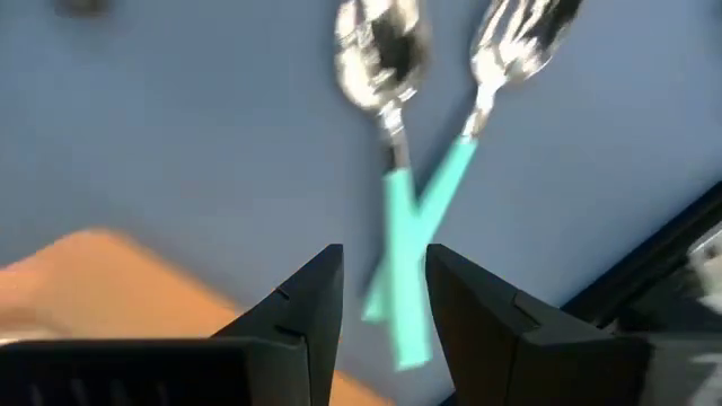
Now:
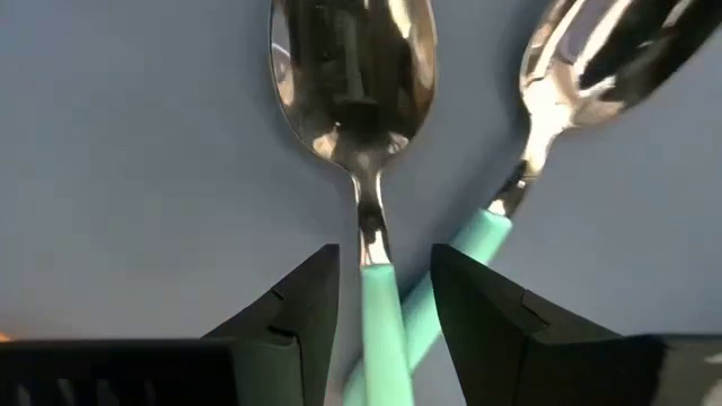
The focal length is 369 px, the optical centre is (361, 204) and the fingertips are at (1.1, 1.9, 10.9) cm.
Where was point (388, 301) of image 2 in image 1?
[403, 194]
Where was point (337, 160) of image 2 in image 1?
[369, 105]
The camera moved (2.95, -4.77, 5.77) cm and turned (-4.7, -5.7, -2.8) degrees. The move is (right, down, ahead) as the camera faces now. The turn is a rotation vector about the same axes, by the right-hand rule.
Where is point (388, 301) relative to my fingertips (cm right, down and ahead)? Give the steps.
In image 1: (403, 194)
Lens distortion: small
Corrected for the turn = (403, 194) rotated by (4.7, 5.7, 2.8) degrees = (442, 166)
Shift in y = 166 − 301 = -135 px
Pixels from centre = 166 − 204 = -38 px
Depth = (focal length × move down − pixels from centre × move ahead) ÷ shift = (369 × (-4.77) − (-38) × 5.77) ÷ (-135) = (-1760.13 − (-219.26)) ÷ (-135) = -1540.87 ÷ (-135) = 11.4 cm
Right of the camera = (x − centre x) × depth ÷ focal length = (388 − 361) × 11.4 ÷ 369 = 0.8 cm
Down from the camera = (y − centre y) × depth ÷ focal length = (301 − 204) × 11.4 ÷ 369 = 3.0 cm
From the fingertips = (right, down, depth) − fingertips = (0.8, 3.0, 11.4) − (1.1, 1.9, 10.9) = (-0.3, 1.1, 0.5) cm
If I closed now, would that point be between the fingertips? maybe
